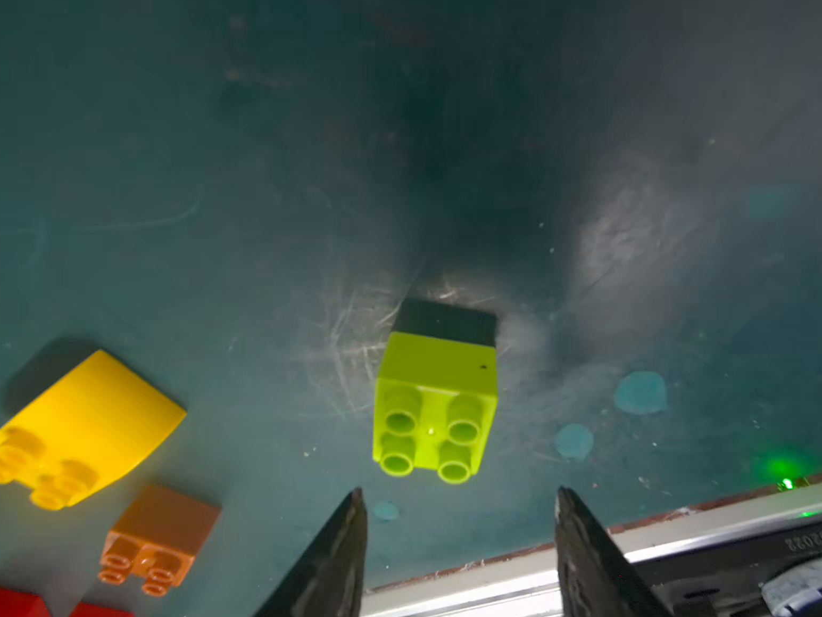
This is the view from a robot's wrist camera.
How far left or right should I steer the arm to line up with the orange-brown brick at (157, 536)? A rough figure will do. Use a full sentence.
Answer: Lining my fingers up with the orange-brown brick at (157, 536) takes a sideways move of 12 cm to the left.
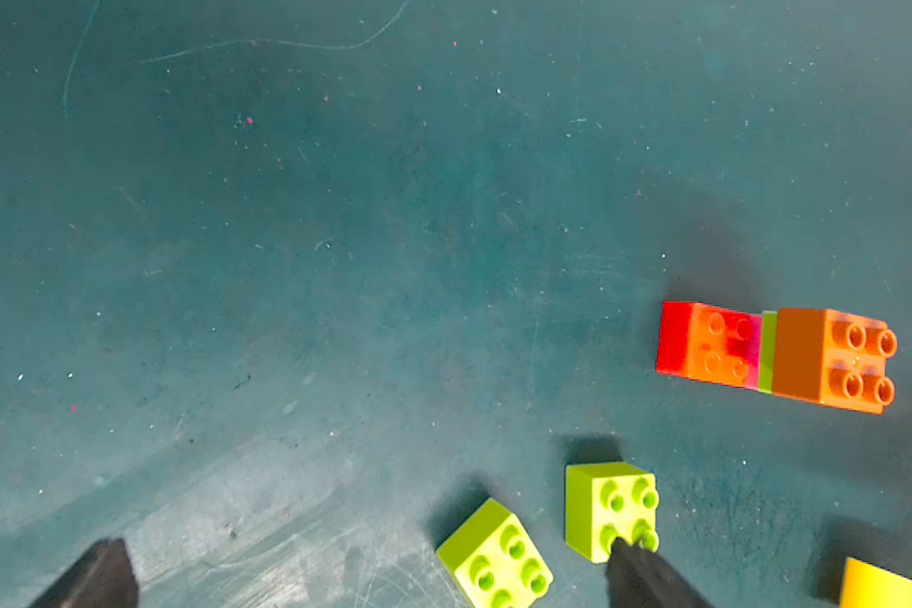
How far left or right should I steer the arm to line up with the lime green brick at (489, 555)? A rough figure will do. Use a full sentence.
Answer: Lining my fingers up with the lime green brick at (489, 555) takes a sideways move of 4 cm to the right.
